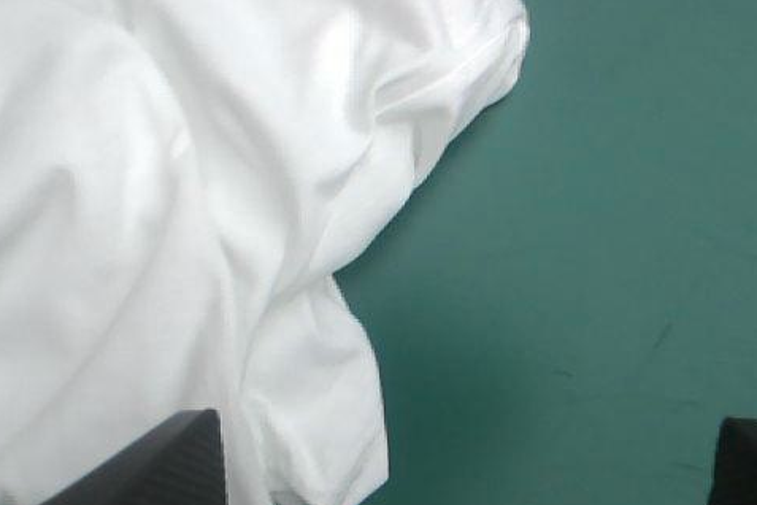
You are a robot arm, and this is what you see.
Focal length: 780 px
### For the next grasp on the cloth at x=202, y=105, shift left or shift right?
left

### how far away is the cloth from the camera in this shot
0.248 m

